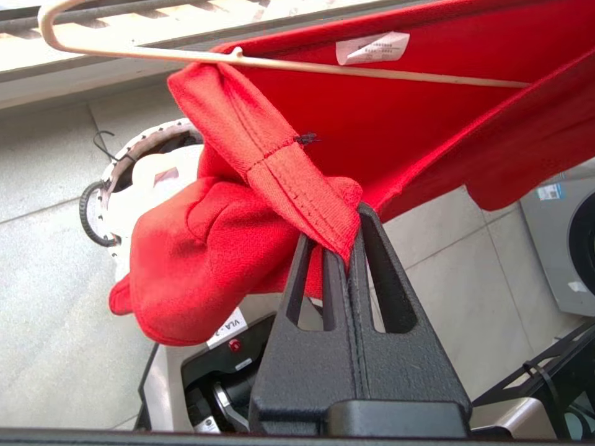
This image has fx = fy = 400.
From the viewpoint of this photo, point (150, 384) is 91.6 centimeters away.
Point (5, 197) has a depth from the camera of 105.3 centimeters.
In terms of distance to the camera, between point (111, 90) and point (496, 293) the larger belongs to point (496, 293).
Point (117, 80) has a depth from the camera of 107.5 centimeters.
The direct distance between point (5, 197) and point (150, 384) works out to 62.5 centimeters.
